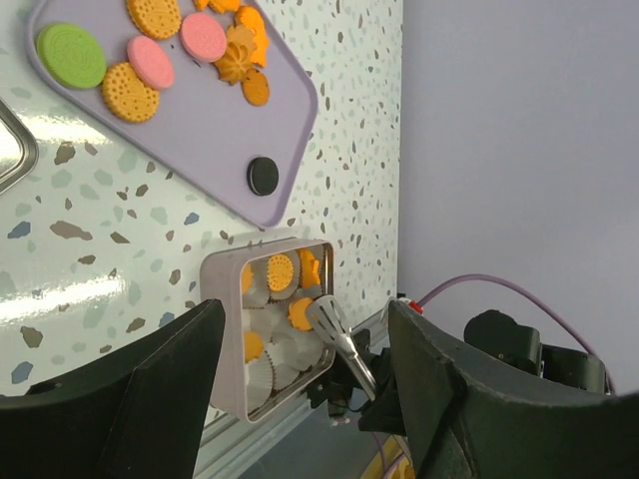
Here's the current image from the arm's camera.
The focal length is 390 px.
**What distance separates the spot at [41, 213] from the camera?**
28.3 centimeters

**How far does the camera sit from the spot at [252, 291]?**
42.8 centimeters

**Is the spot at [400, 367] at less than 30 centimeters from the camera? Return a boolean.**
true

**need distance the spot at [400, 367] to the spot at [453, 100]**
78.8 centimeters

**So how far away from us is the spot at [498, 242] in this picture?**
79.2 centimeters

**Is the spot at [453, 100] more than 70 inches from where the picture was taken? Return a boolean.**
false

